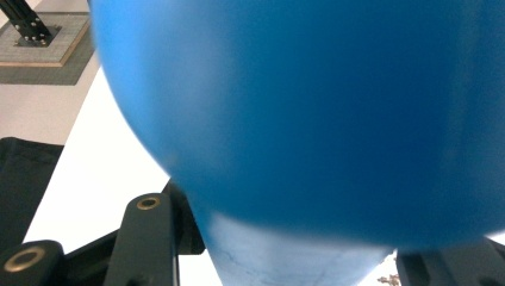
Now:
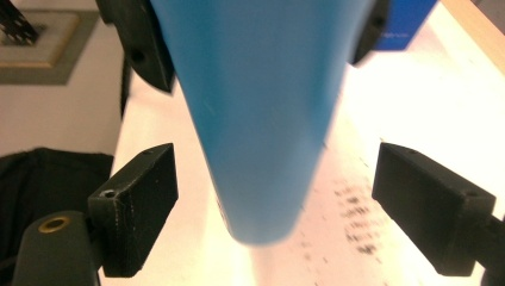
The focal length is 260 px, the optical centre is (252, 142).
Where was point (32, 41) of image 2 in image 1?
[46, 41]
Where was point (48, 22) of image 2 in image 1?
[63, 23]
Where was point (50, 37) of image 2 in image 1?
[64, 38]
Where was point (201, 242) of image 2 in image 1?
hidden
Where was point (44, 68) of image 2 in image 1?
[56, 68]
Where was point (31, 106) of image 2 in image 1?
[40, 105]
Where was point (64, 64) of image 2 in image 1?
[75, 64]
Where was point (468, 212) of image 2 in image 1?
on the gripper
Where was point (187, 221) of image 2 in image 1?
hidden
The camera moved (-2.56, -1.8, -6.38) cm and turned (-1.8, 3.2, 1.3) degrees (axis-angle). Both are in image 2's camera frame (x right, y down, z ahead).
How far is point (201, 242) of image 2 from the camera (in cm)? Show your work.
In image 1: hidden, so can't triangulate
Estimated depth ≈ 22.8 cm
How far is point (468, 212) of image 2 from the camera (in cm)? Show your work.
In image 1: it moves with the camera, so can't triangulate
Estimated depth ≈ 6.3 cm
